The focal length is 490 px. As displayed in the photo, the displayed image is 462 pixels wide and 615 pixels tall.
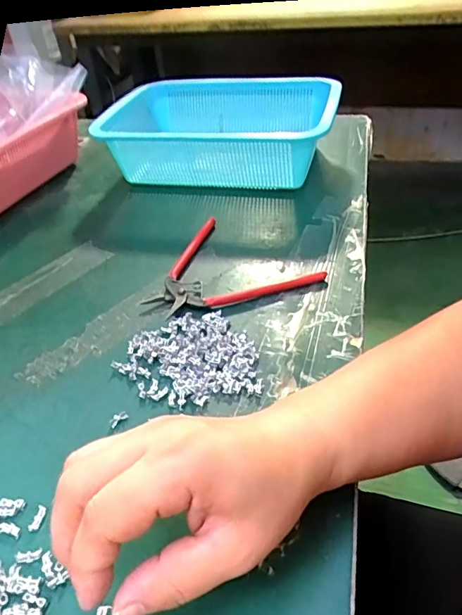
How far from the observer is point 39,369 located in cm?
36.2

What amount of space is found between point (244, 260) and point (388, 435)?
0.240 meters

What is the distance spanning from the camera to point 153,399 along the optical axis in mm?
328

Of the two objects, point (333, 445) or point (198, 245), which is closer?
point (333, 445)

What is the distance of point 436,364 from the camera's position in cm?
27.7

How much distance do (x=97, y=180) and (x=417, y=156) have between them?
2213 mm

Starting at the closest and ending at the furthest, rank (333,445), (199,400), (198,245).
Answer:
1. (333,445)
2. (199,400)
3. (198,245)

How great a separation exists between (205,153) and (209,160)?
11mm

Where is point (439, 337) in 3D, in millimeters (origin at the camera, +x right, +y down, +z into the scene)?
(127, 18, 295)

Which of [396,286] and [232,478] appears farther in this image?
[396,286]

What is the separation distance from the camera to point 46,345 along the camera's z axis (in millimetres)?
381

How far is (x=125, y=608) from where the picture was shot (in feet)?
0.617

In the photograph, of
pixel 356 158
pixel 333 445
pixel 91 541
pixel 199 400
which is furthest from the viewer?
pixel 356 158

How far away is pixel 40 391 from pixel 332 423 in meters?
0.215

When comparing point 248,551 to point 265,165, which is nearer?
point 248,551

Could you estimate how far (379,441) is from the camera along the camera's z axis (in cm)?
24.2

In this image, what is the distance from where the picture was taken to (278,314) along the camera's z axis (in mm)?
385

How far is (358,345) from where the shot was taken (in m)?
0.355

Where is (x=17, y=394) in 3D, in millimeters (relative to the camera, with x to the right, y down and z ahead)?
(-152, 62, 346)

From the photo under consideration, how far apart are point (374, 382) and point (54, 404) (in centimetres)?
21.3

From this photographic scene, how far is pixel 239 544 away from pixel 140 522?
4.2 cm

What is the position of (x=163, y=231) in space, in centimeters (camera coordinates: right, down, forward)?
(-7.0, -7.8, 49.9)

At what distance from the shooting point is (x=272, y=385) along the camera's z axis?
0.327m
